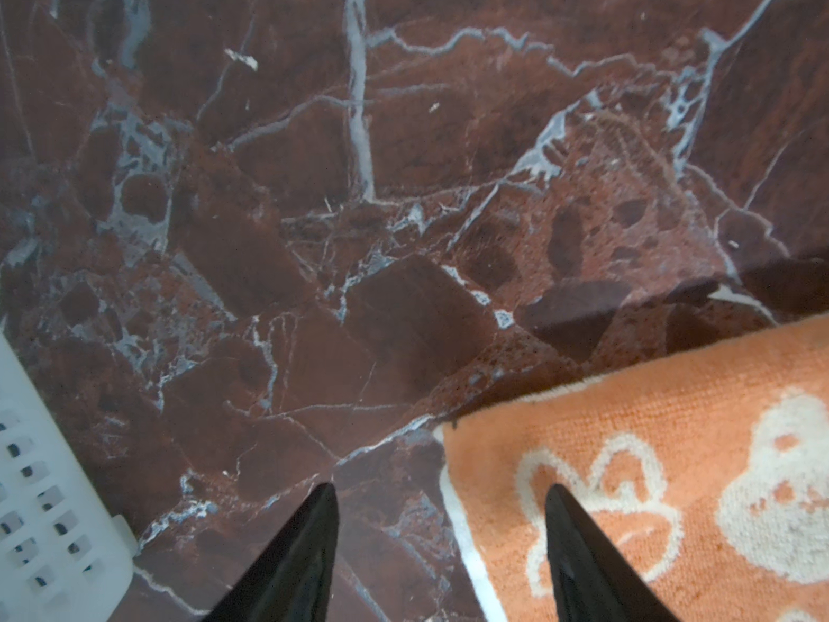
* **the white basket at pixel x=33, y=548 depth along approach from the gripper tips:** 0.015 meters
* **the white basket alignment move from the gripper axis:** 0.141 meters left, 0.039 meters down
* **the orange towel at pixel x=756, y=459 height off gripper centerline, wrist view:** 0.013 meters up
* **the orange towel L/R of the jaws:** right
